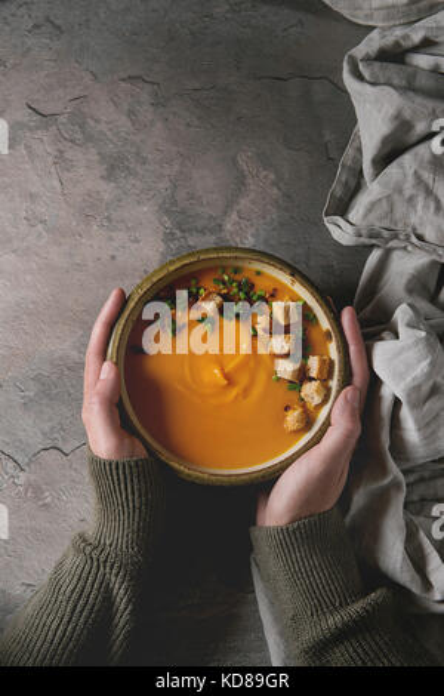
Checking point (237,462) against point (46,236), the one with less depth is point (237,462).
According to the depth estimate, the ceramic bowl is 62.9 centimetres from the camera.
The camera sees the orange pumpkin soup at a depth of 61.9 centimetres.
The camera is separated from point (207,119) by 72.5 centimetres.
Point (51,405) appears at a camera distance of 70.0 centimetres.
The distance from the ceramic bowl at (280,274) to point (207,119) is 17.3 centimetres.
